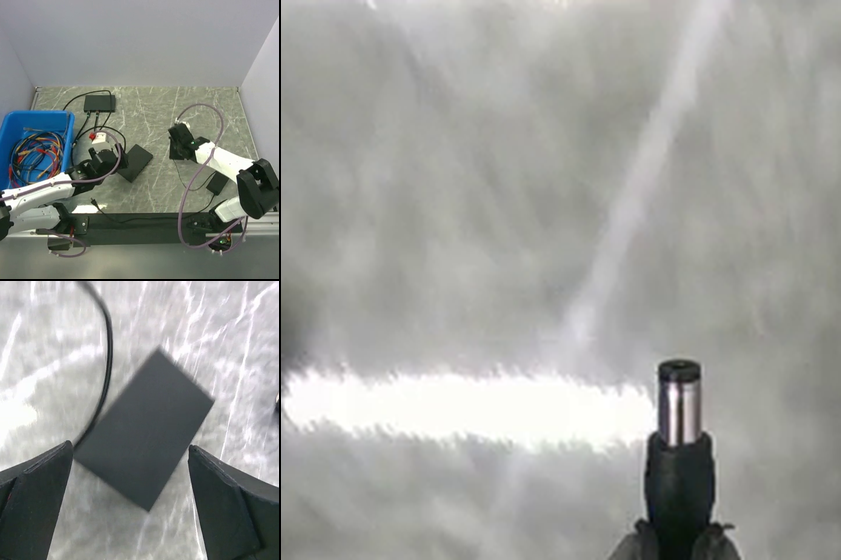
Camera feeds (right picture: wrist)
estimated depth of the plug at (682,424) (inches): 5.3
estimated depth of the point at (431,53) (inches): 7.5
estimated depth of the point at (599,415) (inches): 7.7
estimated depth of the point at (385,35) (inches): 7.6
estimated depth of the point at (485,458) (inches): 7.9
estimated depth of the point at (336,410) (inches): 8.2
